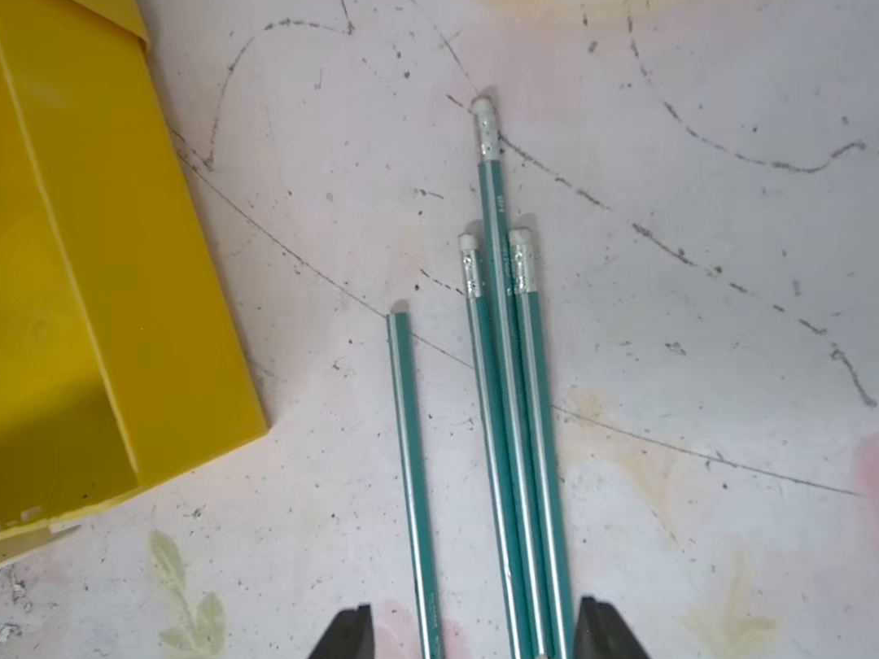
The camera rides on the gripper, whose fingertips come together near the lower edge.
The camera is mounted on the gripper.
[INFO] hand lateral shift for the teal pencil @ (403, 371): 2.4 centimeters to the left
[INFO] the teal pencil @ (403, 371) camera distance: 18.8 centimeters
